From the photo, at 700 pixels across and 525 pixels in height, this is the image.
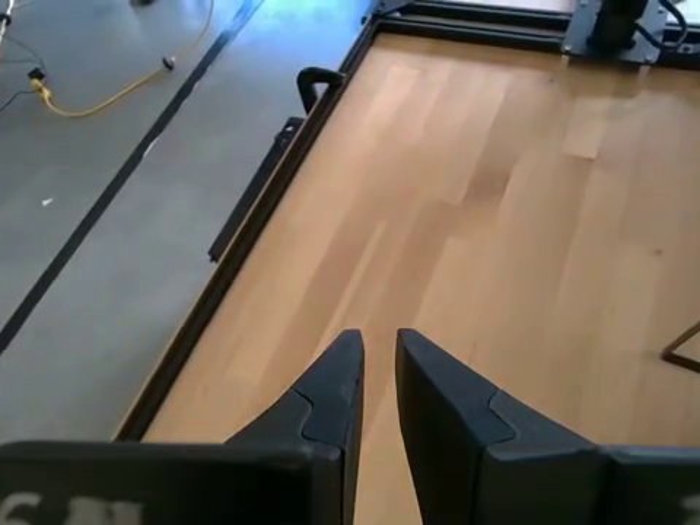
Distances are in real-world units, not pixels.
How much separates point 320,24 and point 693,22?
1.92 metres

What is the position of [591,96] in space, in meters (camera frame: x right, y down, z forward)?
(0.344, -0.236, 0.686)

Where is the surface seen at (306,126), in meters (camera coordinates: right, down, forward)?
(-0.067, -0.209, 0.726)

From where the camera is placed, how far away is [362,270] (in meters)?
0.60

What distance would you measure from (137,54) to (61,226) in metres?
1.09

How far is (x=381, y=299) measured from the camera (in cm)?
58.0

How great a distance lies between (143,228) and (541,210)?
62.02 inches

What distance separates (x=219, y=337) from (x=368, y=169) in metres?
0.31

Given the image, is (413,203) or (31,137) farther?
(31,137)

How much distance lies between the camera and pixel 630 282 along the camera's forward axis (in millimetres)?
543

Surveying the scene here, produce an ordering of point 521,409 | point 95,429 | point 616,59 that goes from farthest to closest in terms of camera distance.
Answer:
point 95,429 → point 616,59 → point 521,409

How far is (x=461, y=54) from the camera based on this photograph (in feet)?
2.54

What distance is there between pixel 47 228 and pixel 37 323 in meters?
0.45

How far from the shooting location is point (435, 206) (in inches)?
25.00

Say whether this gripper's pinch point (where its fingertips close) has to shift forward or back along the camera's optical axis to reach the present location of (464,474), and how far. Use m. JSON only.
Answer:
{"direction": "back", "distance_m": 0.046}

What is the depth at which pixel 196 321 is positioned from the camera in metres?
0.59

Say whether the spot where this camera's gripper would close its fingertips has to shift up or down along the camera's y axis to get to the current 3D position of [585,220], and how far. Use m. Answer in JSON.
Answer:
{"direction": "up", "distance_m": 0.071}

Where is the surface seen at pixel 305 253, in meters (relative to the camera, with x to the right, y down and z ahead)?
(-0.060, -0.013, 0.630)

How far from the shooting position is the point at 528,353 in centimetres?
52.0

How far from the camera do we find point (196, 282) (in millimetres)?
1615

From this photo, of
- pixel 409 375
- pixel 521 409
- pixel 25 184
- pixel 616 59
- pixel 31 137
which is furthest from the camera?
pixel 31 137

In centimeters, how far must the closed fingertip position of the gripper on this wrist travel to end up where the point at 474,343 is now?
45.2

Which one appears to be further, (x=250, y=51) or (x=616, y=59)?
(x=250, y=51)

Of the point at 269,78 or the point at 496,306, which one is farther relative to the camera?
the point at 269,78

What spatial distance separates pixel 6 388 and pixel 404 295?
62.36 inches

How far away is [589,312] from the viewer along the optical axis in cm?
53.3

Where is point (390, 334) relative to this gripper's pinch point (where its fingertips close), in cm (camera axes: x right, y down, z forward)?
(4.1, 6.5, 44.7)
